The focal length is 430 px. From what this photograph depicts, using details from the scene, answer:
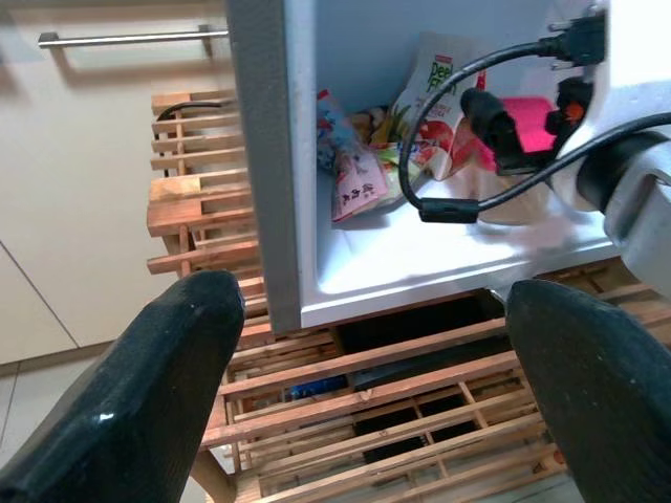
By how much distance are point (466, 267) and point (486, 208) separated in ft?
0.322

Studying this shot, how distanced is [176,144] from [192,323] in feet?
1.676

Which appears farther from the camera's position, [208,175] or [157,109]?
[157,109]

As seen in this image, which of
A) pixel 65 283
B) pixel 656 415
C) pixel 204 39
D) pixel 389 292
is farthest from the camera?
pixel 65 283

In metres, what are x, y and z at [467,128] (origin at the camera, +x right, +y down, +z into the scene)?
(0.113, -0.108, 0.378)

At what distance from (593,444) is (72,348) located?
1.089 m

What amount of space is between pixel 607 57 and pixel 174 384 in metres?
0.230

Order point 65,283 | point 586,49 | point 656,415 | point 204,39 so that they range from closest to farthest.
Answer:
point 656,415 → point 586,49 → point 204,39 → point 65,283

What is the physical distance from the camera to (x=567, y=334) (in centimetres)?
7.8

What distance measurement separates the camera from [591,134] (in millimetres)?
220

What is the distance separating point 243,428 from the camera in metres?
0.284

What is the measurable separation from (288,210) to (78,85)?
0.498 metres

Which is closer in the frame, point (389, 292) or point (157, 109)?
point (389, 292)

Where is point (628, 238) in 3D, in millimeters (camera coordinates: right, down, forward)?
(149, -6, 219)

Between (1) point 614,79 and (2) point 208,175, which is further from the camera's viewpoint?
(2) point 208,175

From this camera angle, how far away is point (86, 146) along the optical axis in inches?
24.77

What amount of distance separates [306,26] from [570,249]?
29.0 centimetres

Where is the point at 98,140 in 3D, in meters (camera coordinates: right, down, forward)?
(-0.359, -0.161, 0.628)

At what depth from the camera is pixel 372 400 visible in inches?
11.87

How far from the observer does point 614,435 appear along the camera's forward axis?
66 millimetres

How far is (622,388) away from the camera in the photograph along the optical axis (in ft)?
0.210

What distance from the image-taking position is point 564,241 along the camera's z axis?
35.9cm

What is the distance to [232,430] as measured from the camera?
0.281m
